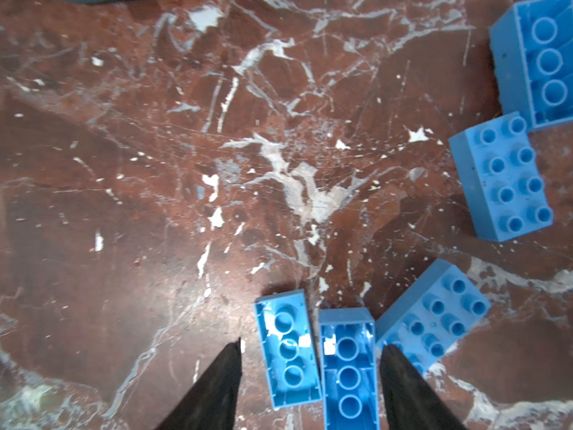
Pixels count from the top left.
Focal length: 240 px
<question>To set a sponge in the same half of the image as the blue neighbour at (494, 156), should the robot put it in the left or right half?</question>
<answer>right</answer>
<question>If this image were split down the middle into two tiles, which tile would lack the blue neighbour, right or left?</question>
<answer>left</answer>
